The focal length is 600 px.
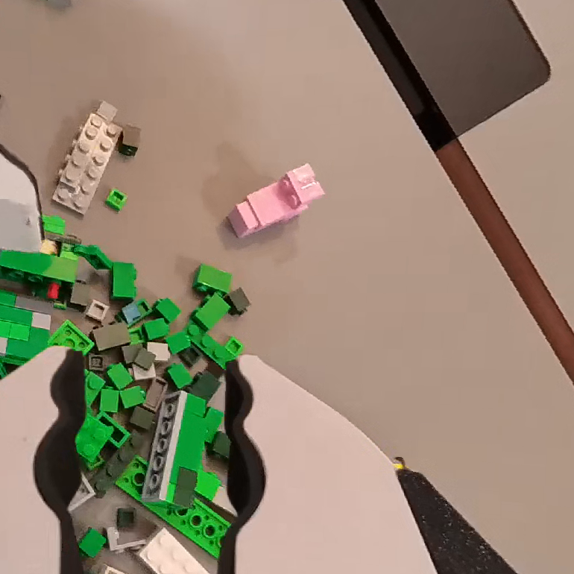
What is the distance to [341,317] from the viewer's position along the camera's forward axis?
32.3 cm

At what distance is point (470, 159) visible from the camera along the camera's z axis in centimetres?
39.8

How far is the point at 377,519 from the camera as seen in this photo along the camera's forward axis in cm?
8.4

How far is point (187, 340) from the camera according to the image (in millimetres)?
269

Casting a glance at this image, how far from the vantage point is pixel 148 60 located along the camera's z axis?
0.31 m

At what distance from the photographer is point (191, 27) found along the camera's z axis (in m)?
0.33

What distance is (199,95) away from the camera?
12.65 inches

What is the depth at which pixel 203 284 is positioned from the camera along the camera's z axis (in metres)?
0.28

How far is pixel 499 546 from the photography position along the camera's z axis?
328mm
